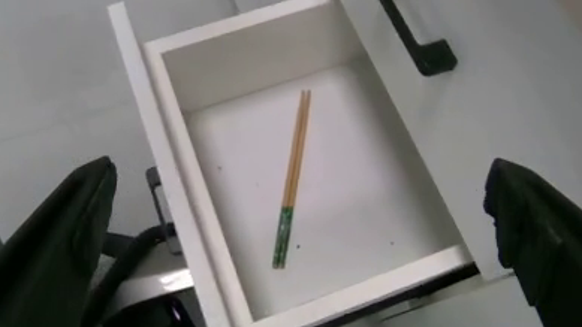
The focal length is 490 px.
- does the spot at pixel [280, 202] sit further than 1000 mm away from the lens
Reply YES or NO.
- NO
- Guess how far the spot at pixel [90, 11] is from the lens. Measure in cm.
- It's 104.7 cm away.
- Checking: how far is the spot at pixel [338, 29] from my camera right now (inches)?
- I'd estimate 22.5 in.
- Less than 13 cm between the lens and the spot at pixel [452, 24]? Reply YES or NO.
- NO
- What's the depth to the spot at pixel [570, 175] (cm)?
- Looks like 25.1 cm.
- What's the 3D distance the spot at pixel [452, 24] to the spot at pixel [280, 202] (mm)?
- Just about 326 mm.
